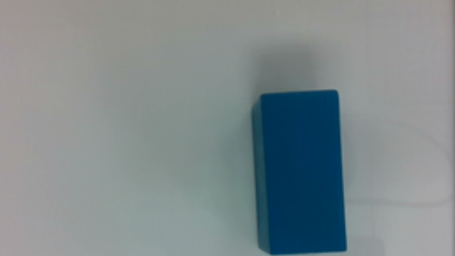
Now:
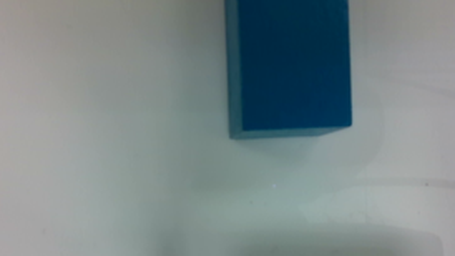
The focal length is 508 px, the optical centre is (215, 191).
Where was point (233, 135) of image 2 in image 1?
[261, 248]
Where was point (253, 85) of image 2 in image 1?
[276, 223]
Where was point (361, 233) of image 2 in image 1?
out of view
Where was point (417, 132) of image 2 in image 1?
[397, 241]
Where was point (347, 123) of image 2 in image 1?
[343, 249]
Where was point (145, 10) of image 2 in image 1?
[196, 155]
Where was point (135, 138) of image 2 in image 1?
[189, 247]
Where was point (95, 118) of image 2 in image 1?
[160, 233]
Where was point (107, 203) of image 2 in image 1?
out of view
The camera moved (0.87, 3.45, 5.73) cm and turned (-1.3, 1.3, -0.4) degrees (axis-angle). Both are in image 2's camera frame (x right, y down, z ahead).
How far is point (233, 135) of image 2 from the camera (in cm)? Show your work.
Same point in image 1: (261, 248)
Lens distortion: small
With the camera's turn undone = (261, 248) rotated by (1.3, -1.3, 0.4) degrees = (249, 237)
Shift in y = 237 - 135 = 102 px
Pixels from centre = 237 - 191 = 46 px
Depth = (focal length * move down - pixels from centre * move ahead) / shift = (508 * 3.45 - 46 * 5.73) / 102 = (1752.6 - 263.58) / 102 = 1489.02 / 102 = 14.6 cm
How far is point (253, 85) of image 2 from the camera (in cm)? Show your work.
Same point in image 1: (276, 223)
Lens distortion: small
With the camera's turn undone = (276, 223) rotated by (1.3, -1.3, 0.4) degrees = (264, 212)
Shift in y = 212 - 85 = 127 px
Pixels from centre = 212 - 191 = 21 px
Depth = (focal length * move down - pixels from centre * move ahead) / shift = (508 * 3.45 - 21 * 5.73) / 127 = (1752.6 - 120.33) / 127 = 1632.27 / 127 = 12.9 cm
